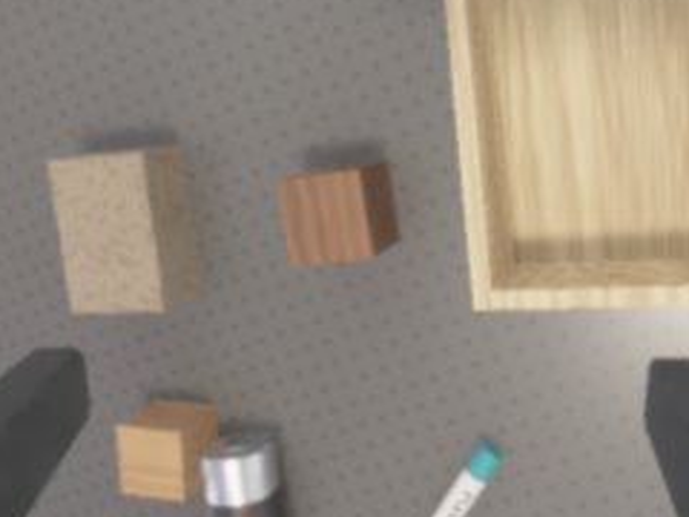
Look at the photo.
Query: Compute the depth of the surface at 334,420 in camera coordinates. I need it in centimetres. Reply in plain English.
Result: The surface at 334,420 has a depth from the camera of 41.8 cm.
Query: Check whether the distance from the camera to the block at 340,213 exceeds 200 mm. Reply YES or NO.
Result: YES
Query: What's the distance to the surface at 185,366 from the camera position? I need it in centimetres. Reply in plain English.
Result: The distance from the camera to the surface at 185,366 is 44.1 cm.
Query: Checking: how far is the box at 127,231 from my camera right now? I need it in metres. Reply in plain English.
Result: The distance between the lens and the box at 127,231 is 0.396 m.
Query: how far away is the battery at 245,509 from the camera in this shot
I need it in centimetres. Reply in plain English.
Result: Measured from the camera, the battery at 245,509 is 40.8 cm away.
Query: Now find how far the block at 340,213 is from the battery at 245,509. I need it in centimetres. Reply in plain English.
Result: The direct distance between the battery at 245,509 and the block at 340,213 works out to 14.4 cm.
